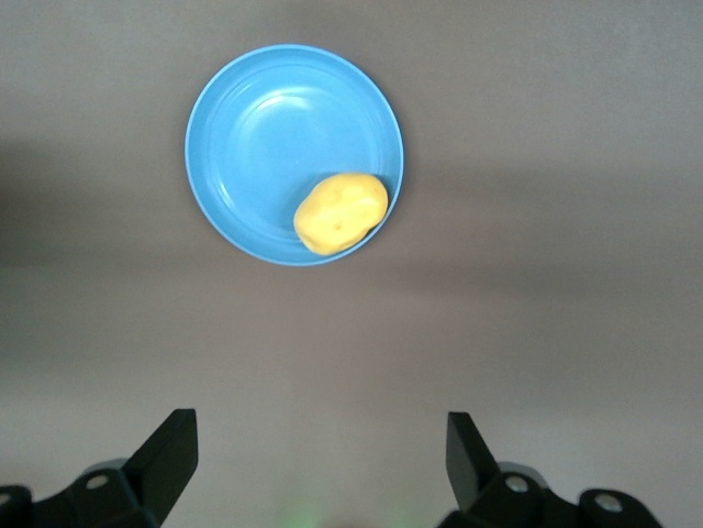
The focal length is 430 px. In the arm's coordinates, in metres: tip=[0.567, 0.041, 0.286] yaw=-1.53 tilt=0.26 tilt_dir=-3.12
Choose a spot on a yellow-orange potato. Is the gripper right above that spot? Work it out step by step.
Yellow-orange potato: at (341, 212)
Where the gripper would land: (340, 235)
Gap right in the picture ≈ 0.001 m
Gap up in the picture ≈ 0.022 m
Picture right, in the arm's axes = (cos(yaw), sin(yaw)) = (cos(-1.53), sin(-1.53)) = (0.041, -0.999)
Picture up, in the arm's axes = (-sin(yaw), cos(yaw)) = (0.999, 0.041)
Move = gap right × picture right + gap up × picture up = 0.001 × (0.041, -0.999) + 0.022 × (0.999, 0.041) = (0.022, 0.000) m
New position = tip + move = (0.567, 0.041) + (0.022, 0.000) = (0.589, 0.041) m
Length of the move = √(0.022² + 0.000²) = 0.022 m
Lined up (within 0.02 m)? 0.022 ≥ 0.02, so no
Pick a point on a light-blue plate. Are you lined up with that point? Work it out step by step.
Light-blue plate: at (265, 143)
Where the gripper would land: (340, 235)
Gap right in the picture ≈ -0.070 m
Gap up in the picture ≈ 0.078 m
Picture right, in the arm's axes = (cos(yaw), sin(yaw)) = (cos(-1.53), sin(-1.53)) = (0.041, -0.999)
Picture up, in the arm's axes = (-sin(yaw), cos(yaw)) = (0.999, 0.041)
Move = gap right × picture right + gap up × picture up = -0.070 × (0.041, -0.999) + 0.078 × (0.999, 0.041) = (0.075, 0.073) m
New position = tip + move = (0.567, 0.041) + (0.075, 0.073) = (0.642, 0.114) m
Length of the move = √(0.075² + 0.073²) = 0.105 m
Lined up (within 0.02 m)? 0.105 ≥ 0.02, so no
